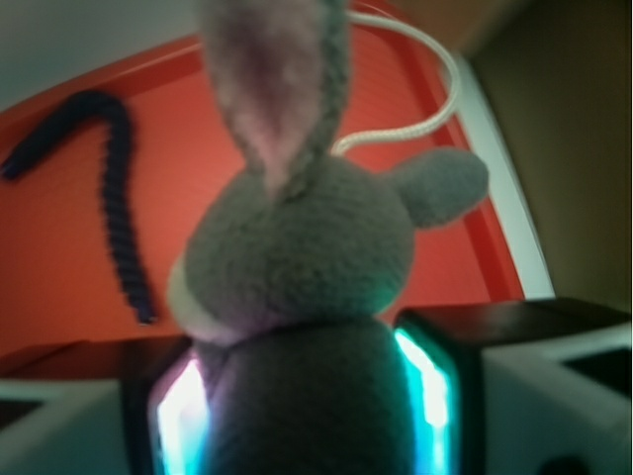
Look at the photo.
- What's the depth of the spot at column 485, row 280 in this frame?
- 9.3 inches.
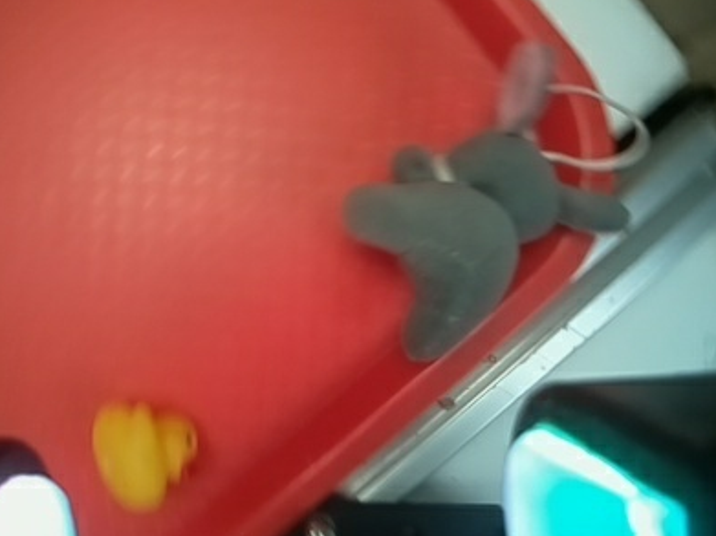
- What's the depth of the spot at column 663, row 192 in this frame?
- 8.3 inches.
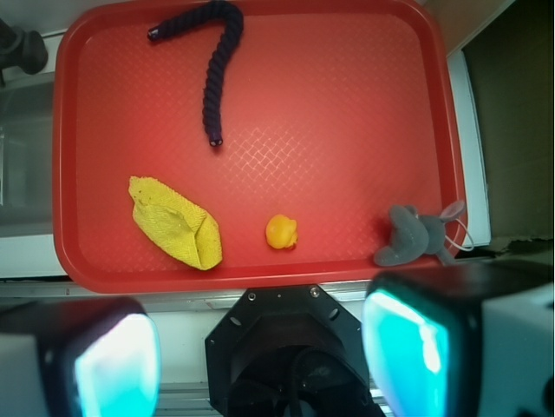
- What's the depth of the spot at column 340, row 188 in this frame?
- 11.4 inches.
